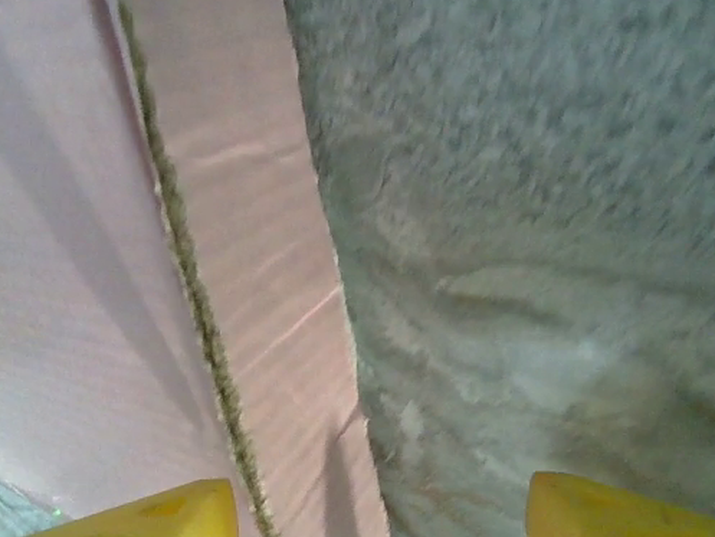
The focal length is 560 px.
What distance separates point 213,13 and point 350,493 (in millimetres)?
94

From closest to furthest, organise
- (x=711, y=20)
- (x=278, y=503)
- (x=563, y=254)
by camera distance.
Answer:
(x=711, y=20) → (x=563, y=254) → (x=278, y=503)

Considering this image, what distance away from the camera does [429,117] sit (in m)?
0.08

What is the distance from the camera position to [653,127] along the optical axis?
0.07 m

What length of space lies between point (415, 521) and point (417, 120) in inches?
3.53

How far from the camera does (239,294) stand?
0.09 metres

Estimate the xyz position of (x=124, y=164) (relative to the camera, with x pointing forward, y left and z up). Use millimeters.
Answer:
(80, 33, 14)

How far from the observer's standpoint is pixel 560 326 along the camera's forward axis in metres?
0.09

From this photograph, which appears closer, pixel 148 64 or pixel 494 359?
pixel 148 64

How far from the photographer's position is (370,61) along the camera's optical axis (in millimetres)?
86

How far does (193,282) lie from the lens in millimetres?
84

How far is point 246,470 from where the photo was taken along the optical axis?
96 mm

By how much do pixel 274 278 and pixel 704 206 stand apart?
63 mm

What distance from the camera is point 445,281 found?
3.72 inches

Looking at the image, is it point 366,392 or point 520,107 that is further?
point 366,392

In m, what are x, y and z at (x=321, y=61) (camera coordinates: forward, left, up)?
(0.091, 0.006, 0.033)

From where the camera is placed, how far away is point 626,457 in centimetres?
8.8

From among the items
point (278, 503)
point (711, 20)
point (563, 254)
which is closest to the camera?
point (711, 20)

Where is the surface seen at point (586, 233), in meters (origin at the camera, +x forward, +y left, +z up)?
(0.078, -0.032, 0.005)

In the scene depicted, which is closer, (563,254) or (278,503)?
(563,254)

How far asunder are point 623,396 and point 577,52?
51mm

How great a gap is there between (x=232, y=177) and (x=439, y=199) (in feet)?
0.10

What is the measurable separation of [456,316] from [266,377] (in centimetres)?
3.4
